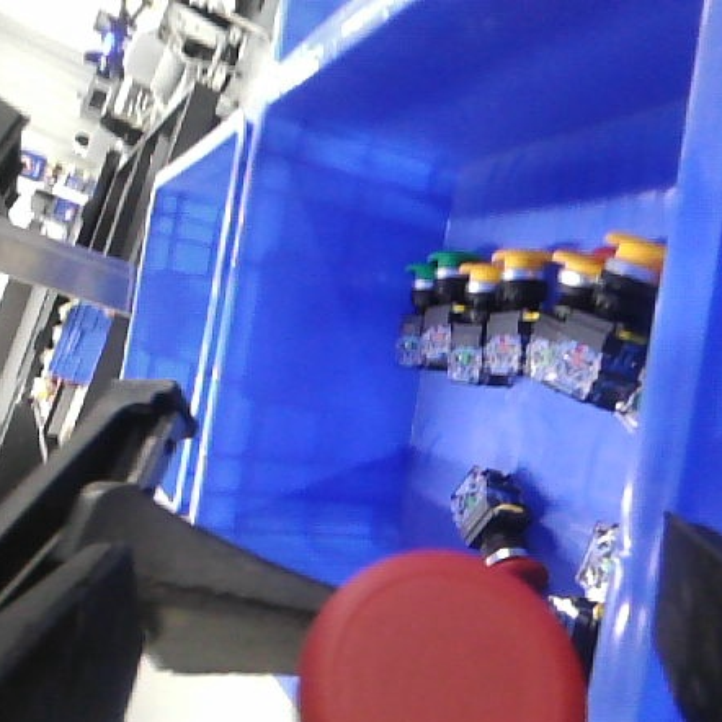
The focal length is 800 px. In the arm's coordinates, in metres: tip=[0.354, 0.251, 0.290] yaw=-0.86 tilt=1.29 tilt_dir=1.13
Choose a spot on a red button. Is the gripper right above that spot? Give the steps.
Red button: pixel (441, 673)
Where the gripper would land: (401, 594)
Gap right in the picture ≈ 0.007 m
Gap up in the picture ≈ -0.014 m
Picture right, in the arm's axes = (cos(yaw), sin(yaw)) = (cos(-0.86), sin(-0.86)) = (0.652, -0.758)
Picture up, in the arm's axes = (-sin(yaw), cos(yaw)) = (0.758, 0.652)
Move = gap right × picture right + gap up × picture up = 0.007 × (0.652, -0.758) + (-0.014) × (0.758, 0.652) = (-0.006, -0.014) m
Target = tip + move = (0.354, 0.251) + (-0.006, -0.014) = (0.348, 0.237) m
Distance to move = √((-0.006)² + (-0.014)²) = 0.015 m
Lined up (within 0.02 m)? 0.015 < 0.02, so yes
